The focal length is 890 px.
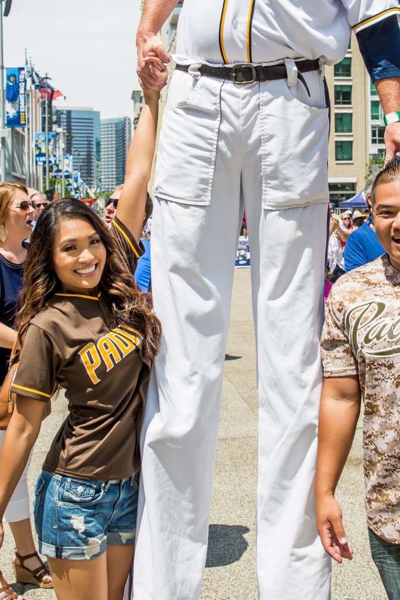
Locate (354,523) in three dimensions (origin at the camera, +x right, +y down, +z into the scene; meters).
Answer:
(0.86, 1.23, 5.02)

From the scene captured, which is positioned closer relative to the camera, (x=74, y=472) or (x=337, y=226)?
(x=74, y=472)

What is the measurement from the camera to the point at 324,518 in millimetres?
2481

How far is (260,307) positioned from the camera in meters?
2.58

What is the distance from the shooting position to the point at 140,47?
2.50m

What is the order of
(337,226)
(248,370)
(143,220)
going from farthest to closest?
(337,226) → (248,370) → (143,220)

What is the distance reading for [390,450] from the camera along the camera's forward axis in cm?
233

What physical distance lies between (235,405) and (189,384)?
6.13m

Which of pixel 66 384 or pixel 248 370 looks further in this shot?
pixel 248 370

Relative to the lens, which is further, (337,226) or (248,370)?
(337,226)

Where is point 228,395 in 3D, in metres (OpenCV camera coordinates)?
(0.29, 0.95, 9.10)

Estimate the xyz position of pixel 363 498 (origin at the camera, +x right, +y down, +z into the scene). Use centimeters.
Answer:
(100, 120, 548)

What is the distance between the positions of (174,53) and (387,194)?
809mm

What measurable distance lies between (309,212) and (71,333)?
0.76 meters

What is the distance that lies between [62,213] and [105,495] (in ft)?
2.68

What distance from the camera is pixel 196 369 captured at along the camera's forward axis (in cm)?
254

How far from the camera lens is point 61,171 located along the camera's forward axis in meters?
68.8

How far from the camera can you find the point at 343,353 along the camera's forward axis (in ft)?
7.99

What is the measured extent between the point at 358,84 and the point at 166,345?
245ft

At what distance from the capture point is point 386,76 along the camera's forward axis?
8.63 ft

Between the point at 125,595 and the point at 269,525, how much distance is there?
47 centimetres

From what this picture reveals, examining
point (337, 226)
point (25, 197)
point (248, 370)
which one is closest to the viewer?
point (25, 197)

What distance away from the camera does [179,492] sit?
2584 mm
